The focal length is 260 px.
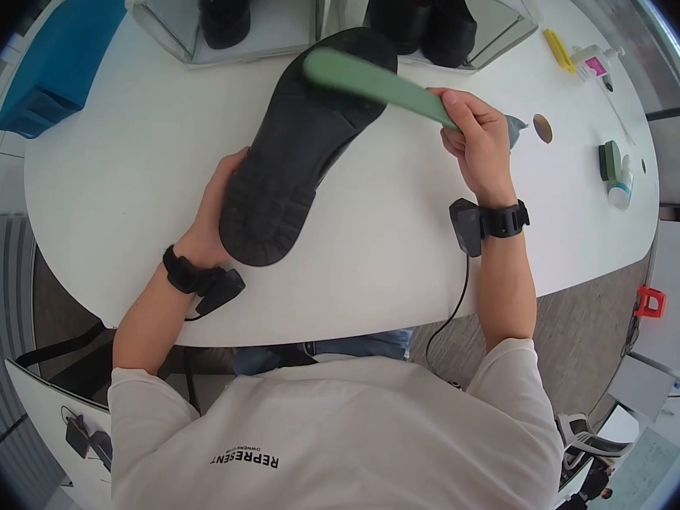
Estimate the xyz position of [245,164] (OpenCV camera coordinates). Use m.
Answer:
(-0.077, -0.073, 0.194)

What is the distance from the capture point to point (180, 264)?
0.241 metres

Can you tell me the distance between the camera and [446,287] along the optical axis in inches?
13.77

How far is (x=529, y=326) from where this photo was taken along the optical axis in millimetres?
283

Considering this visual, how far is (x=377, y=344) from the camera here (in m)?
0.445

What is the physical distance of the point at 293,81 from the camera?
191 mm

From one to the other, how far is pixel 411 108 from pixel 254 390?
37.9 centimetres

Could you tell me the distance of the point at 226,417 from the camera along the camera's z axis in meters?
0.243

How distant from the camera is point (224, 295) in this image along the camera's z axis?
0.921 ft

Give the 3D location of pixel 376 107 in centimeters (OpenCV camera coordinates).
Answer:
(3.5, -14.3, 22.3)

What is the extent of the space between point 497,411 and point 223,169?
0.372 m

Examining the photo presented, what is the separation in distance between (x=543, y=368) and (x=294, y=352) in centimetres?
190.3

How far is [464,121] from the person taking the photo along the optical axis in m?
0.204

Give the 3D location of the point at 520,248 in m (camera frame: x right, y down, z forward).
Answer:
(0.223, -0.009, 0.268)

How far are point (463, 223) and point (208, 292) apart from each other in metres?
0.302

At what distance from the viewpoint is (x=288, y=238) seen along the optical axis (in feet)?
0.710

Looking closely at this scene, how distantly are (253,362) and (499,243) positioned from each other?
407 millimetres

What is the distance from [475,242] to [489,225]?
1.08 inches
